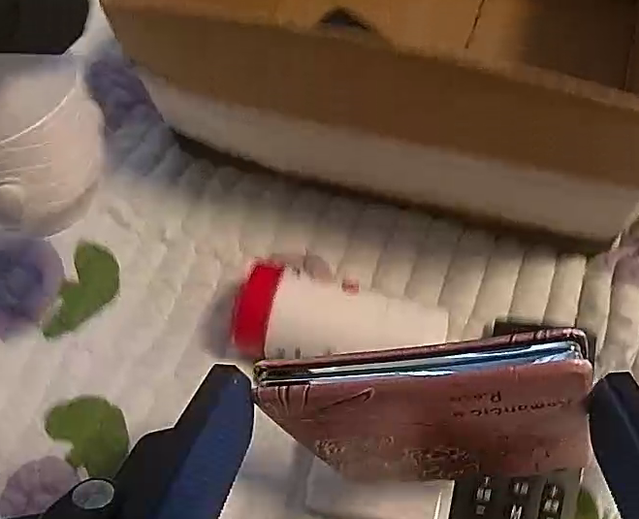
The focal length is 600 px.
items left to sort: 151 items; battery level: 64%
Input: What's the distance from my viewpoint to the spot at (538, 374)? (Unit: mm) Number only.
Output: 105
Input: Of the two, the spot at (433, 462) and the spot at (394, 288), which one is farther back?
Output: spot at (394, 288)
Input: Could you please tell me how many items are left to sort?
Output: There are 151 items left to sort.
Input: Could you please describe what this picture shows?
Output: A gripper with dark blue jaws holds a pink wallet-like case above a quilted floral cloth, with a white bottle with a red cap, a dark keypad and an open cardboard box nearby.
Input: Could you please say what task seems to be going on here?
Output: The gripper seems to be picking up a pink case, perhaps to put it somewhere else.
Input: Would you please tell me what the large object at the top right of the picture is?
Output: An open cardboard box
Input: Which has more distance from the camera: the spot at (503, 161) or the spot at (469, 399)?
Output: spot at (503, 161)
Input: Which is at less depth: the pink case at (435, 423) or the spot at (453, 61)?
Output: pink case at (435, 423)
